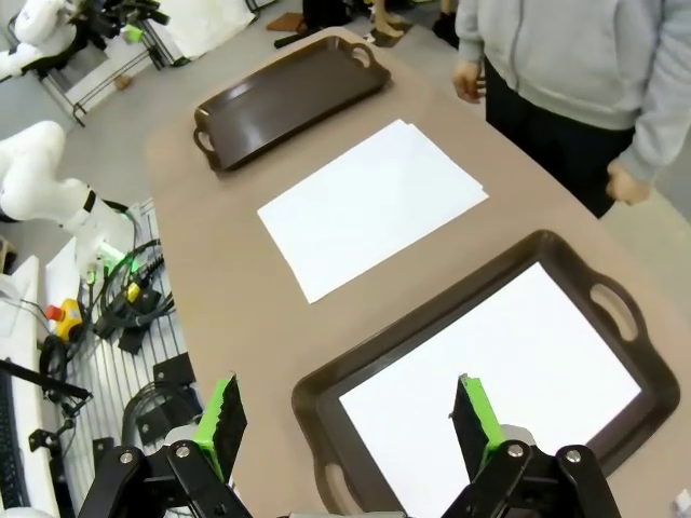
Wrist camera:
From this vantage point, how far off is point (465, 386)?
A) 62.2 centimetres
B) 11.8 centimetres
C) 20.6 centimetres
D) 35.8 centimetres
B
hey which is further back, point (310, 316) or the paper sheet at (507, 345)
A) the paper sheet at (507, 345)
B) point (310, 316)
B
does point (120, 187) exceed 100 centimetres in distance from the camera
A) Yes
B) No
A
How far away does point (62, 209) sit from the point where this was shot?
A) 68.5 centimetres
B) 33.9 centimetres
A
